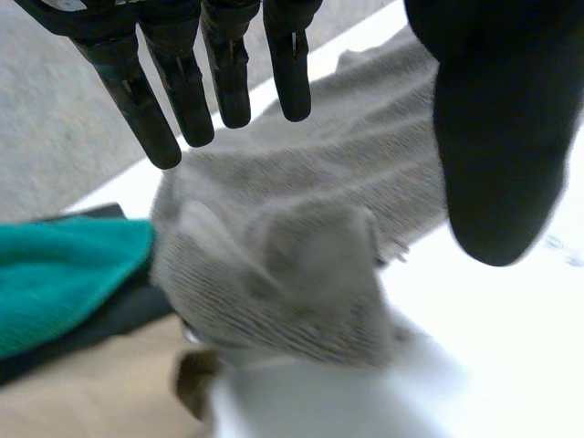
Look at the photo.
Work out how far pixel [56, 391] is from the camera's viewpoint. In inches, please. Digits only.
6.5
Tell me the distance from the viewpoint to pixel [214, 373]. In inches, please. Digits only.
7.3
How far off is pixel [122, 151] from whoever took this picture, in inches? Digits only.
26.1
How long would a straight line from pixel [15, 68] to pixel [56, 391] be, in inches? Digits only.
23.4
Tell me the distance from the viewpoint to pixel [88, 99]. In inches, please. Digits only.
24.1
